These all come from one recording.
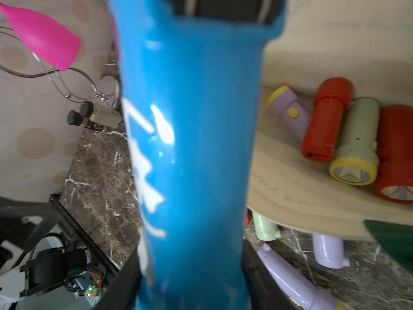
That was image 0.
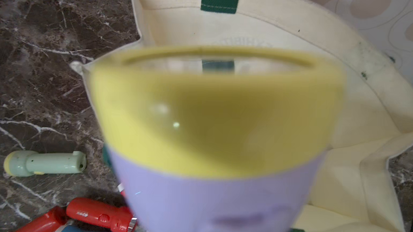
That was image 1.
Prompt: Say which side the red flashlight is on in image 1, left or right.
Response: left

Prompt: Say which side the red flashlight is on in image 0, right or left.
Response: right

